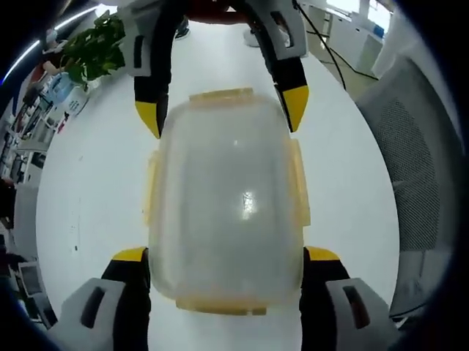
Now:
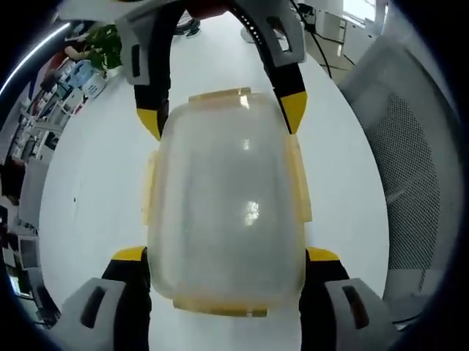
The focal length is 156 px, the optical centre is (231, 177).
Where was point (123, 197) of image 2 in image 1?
hidden
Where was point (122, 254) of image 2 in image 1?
on the gripper
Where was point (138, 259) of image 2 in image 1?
on the gripper
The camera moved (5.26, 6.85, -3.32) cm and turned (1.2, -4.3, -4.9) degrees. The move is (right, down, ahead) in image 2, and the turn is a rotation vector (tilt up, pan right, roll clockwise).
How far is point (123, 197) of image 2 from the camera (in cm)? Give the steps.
Same point in image 1: hidden, so can't triangulate
Depth ≈ 19.8 cm
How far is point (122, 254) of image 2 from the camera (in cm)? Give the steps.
Same point in image 1: it moves with the camera, so can't triangulate
Depth ≈ 7.2 cm
